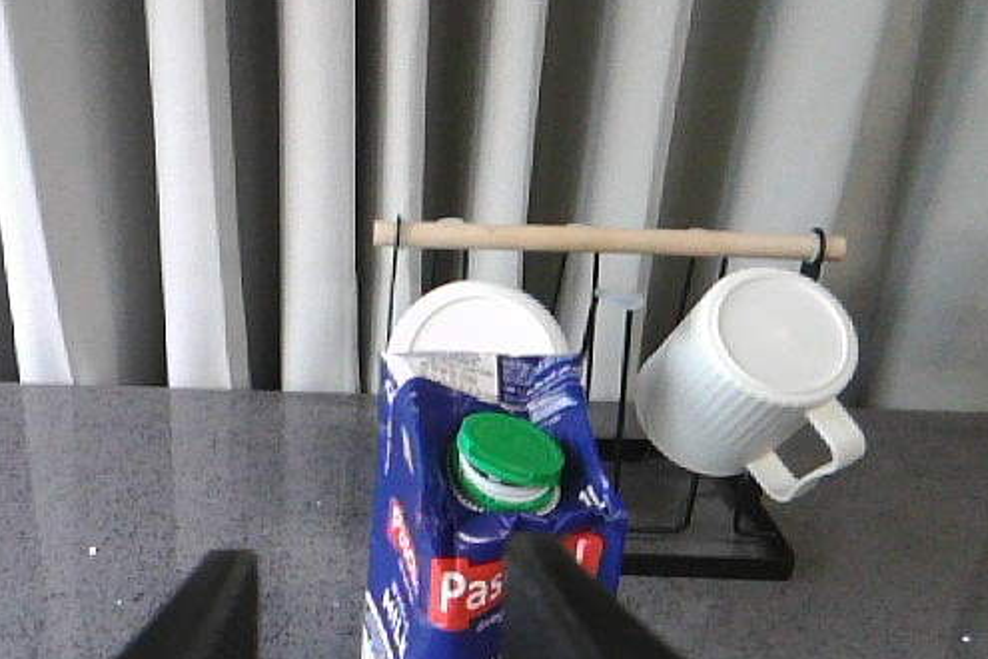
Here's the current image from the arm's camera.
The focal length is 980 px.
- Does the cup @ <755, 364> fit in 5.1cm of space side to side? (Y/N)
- N
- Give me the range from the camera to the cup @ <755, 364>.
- 45.4cm
